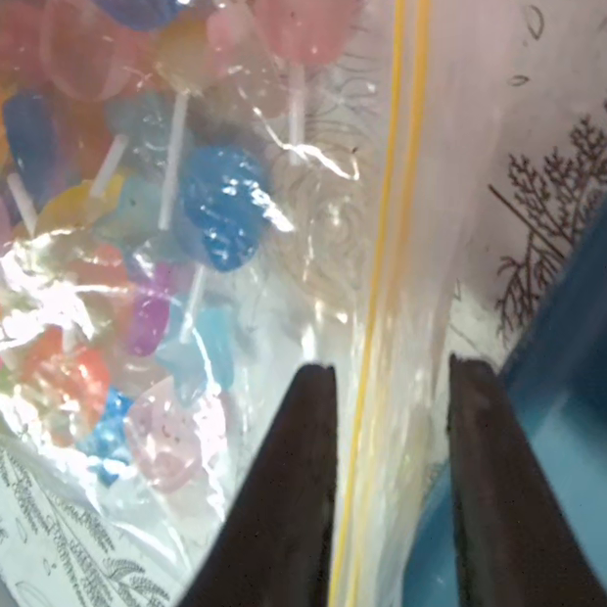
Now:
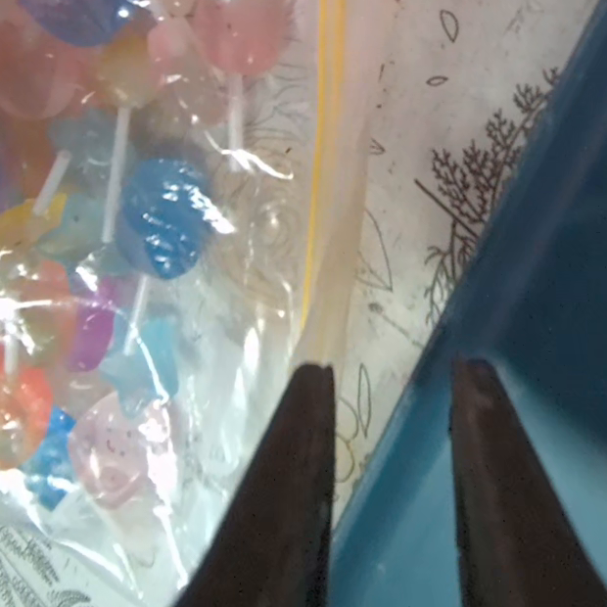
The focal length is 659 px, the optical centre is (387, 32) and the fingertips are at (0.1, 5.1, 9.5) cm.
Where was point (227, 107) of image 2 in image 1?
[289, 99]
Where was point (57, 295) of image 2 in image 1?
[114, 280]
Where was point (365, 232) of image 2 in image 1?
[440, 238]
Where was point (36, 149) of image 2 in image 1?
[93, 130]
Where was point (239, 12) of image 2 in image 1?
[304, 0]
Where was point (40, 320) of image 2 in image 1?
[97, 304]
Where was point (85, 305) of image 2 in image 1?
[141, 293]
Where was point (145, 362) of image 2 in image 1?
[199, 352]
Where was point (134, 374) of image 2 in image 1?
[189, 362]
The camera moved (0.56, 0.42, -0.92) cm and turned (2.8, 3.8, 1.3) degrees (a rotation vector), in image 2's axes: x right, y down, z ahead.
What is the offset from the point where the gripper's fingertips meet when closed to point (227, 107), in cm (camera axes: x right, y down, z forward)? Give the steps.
In image 1: (289, 99)
Lens distortion: small
Corrected for the turn = (289, 99) rotated by (-2.8, -3.8, -1.3) degrees = (245, 136)
Shift in y = 136 − 107 = 29 px
Pixels from centre = 136 − 32 = 104 px
Depth = (focal length × move down − pixels from centre × move ahead) ÷ shift = (659 × 0.42 − 104 × (-0.92)) ÷ 29 = (276.78 − (-95.68)) ÷ 29 = 372.46 ÷ 29 = 12.8 cm
Right of the camera = (x − centre x) × depth ÷ focal length = (227 − 387) × 12.8 ÷ 659 = -3.1 cm
Down from the camera = (y − centre y) × depth ÷ focal length = (107 − 32) × 12.8 ÷ 659 = 1.5 cm
Offset = (right, down, depth) − fingertips = (-3.1, 1.5, 12.8) − (0.1, 5.1, 9.5) = (-3.2, -3.6, 3.3) cm
Would the fingertips close on that exact spot? no
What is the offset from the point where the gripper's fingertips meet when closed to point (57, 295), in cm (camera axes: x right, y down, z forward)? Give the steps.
In image 1: (114, 280)
Lens distortion: small
Corrected for the turn = (114, 280) rotated by (-2.8, -3.8, -1.3) degrees = (61, 333)
Shift in y = 333 − 295 = 38 px
Pixels from centre = 333 − 32 = 301 px
Depth = (focal length × move down − pixels from centre × move ahead) ÷ shift = (659 × 0.42 − 301 × (-0.92)) ÷ 38 = (276.78 − (-276.92)) ÷ 38 = 553.7 ÷ 38 = 14.6 cm
Right of the camera ≈ -7.3 cm
Down from the camera ≈ 5.4 cm
Offset = (right, down, depth) − fingertips = (-7.3, 5.4, 14.6) − (0.1, 5.1, 9.5) = (-7.4, 0.3, 5.1) cm
Would the fingertips close on that exact spot? no
